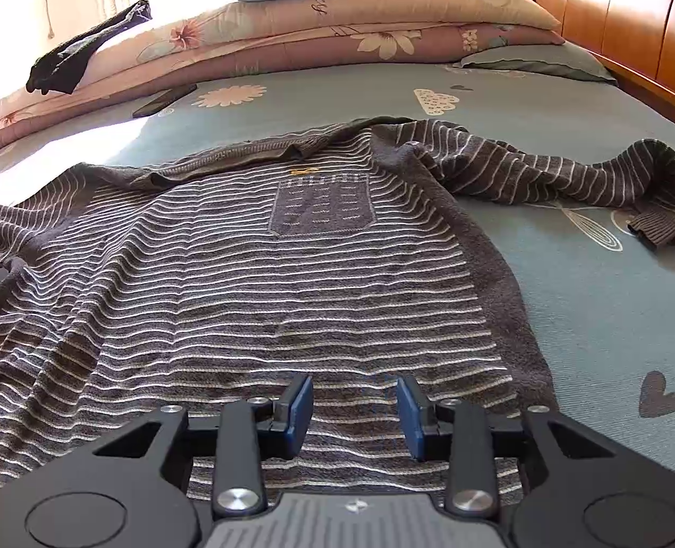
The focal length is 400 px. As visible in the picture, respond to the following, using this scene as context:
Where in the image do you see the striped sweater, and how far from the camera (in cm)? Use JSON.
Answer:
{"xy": [243, 267], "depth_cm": 30.2}

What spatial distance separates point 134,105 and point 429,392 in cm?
93.4

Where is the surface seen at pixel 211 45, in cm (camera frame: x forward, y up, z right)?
(80.5, 54.6, -30.5)

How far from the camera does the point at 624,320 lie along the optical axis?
0.227m

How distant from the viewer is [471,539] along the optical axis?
0.046m

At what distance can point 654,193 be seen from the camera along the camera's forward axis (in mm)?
313

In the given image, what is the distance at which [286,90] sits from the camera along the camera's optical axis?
687mm

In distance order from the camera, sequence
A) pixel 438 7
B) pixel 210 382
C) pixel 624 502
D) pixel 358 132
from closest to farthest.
pixel 624 502 → pixel 210 382 → pixel 358 132 → pixel 438 7

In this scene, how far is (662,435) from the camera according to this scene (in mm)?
161

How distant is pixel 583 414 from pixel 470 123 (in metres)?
0.426

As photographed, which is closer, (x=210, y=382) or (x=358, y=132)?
(x=210, y=382)

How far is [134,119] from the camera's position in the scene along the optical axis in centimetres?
69.2

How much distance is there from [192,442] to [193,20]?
0.991 meters

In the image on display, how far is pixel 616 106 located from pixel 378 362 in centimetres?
75.3

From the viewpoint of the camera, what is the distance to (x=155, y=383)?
22.1cm

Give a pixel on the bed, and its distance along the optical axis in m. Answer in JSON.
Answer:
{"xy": [610, 299], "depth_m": 0.244}

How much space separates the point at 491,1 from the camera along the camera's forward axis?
72.8 cm

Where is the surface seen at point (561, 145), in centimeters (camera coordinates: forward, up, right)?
(44.2, 17.2, 29.0)

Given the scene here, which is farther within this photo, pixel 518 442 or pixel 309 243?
pixel 309 243
